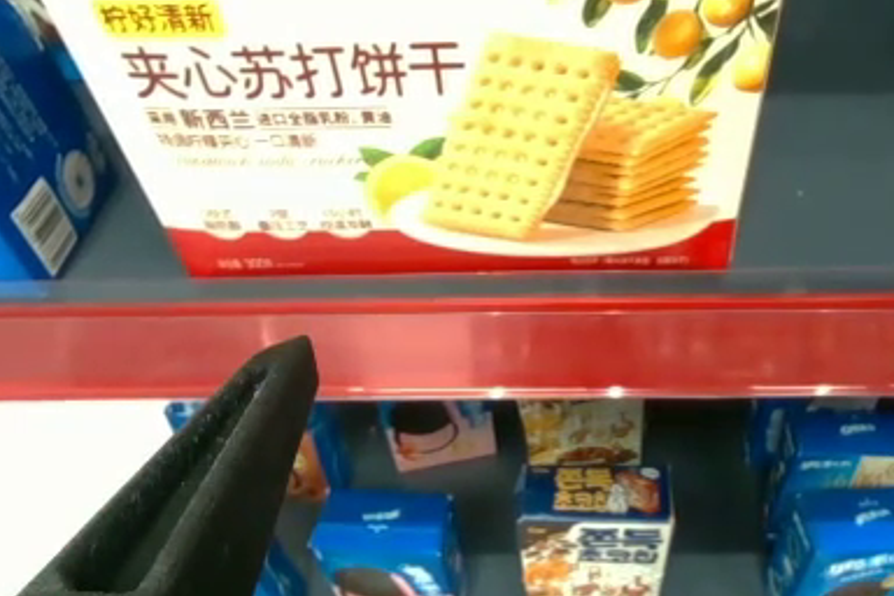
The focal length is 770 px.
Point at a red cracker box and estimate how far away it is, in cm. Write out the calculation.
Position in the image: (375, 129)
Edge pixels: (115, 131), (753, 131)
Apparent size = 753 − 115 = 638 px
True size ≈ 20.2 cm
Depth = focal length × true size ÷ apparent size = 770 × 20.2 ÷ 638 = 24.4 cm
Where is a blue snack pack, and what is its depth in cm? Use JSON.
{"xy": [862, 536], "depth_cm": 53.4}
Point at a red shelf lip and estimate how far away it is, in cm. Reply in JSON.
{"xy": [727, 345], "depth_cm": 29.2}
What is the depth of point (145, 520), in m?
0.090
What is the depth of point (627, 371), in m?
0.299
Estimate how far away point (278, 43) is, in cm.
21.8
